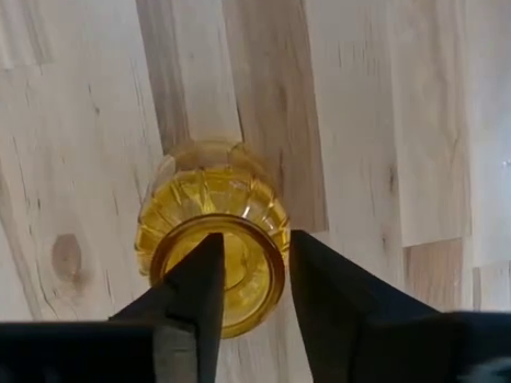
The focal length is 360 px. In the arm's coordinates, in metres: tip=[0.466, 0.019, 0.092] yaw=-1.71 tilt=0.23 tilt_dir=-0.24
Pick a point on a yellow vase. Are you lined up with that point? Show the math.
Yellow vase: pixel (212, 195)
Spot straight below the gripper: (255, 243)
Gap right in the image ~ -0.014 m
Gap up in the image ~ 0.014 m
Image right, in the arm's axes = (cos(yaw), sin(yaw)) = (cos(-1.71), sin(-1.71)) = (-0.139, -0.990)
Image up, in the arm's axes = (-sin(yaw), cos(yaw)) = (0.990, -0.139)
Move = gap right * image right + gap up * image up = -0.014 * (-0.139, -0.990) + 0.014 * (0.990, -0.139) = (0.016, 0.012) m
New position = tip + move = (0.466, 0.019) + (0.016, 0.012) = (0.482, 0.031) m
Distance to move = sqrt(0.016**2 + 0.012**2) = 0.02000 m
Lined up (within 0.02 m)? 0.02000 >= 0.02, so no
